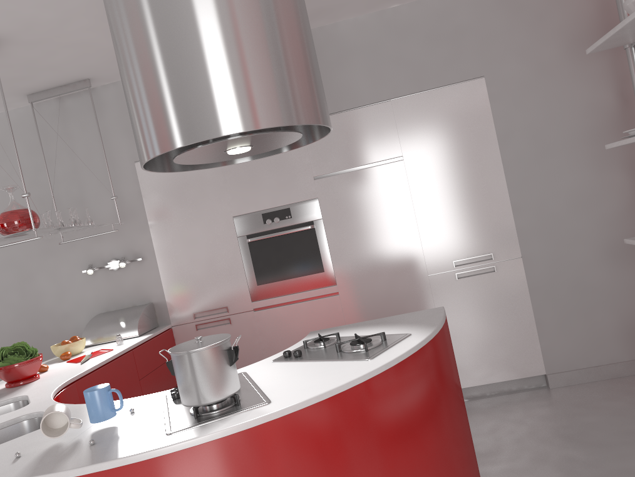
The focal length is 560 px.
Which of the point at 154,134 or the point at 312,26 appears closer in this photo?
the point at 154,134

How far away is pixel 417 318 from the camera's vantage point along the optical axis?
230cm

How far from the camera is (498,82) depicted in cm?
350

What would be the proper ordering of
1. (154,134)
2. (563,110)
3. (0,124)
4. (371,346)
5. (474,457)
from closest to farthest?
1. (154,134)
2. (371,346)
3. (474,457)
4. (563,110)
5. (0,124)

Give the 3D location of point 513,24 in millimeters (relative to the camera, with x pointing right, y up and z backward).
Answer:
(1226, 1338, -3470)

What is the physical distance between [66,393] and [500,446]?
219 centimetres

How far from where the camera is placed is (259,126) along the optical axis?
1.57 meters

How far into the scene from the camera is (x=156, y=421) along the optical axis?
5.46ft

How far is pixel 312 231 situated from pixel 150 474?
7.92 ft

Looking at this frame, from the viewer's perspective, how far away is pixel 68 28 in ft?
9.34

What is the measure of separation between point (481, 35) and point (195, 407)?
294cm

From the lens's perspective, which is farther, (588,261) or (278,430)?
(588,261)

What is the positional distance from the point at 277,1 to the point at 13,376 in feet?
7.34

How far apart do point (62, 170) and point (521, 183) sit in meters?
3.12

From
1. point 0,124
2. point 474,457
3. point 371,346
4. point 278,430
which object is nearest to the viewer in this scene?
point 278,430

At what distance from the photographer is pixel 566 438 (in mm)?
2859

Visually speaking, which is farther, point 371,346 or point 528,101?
point 528,101

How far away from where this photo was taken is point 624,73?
3.40m

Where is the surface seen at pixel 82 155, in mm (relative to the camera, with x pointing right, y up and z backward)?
(-1645, 584, -3893)

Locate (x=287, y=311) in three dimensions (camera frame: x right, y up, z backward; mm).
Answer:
(-202, -497, -3765)

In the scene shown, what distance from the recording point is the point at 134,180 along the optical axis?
12.6 feet

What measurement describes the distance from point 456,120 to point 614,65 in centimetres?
99

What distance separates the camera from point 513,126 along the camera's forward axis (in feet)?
11.5
